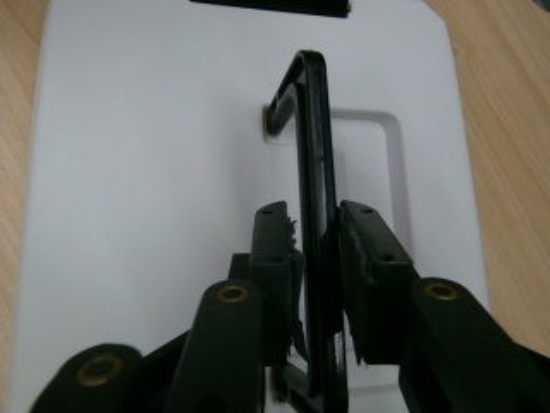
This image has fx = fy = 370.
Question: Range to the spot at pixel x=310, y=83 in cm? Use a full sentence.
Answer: In this image, the depth of the spot at pixel x=310, y=83 is roughly 9.0 centimeters.

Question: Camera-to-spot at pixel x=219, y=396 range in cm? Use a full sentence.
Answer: From the lens, the spot at pixel x=219, y=396 is about 4.8 centimeters away.

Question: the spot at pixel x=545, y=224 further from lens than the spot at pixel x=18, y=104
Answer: Yes.

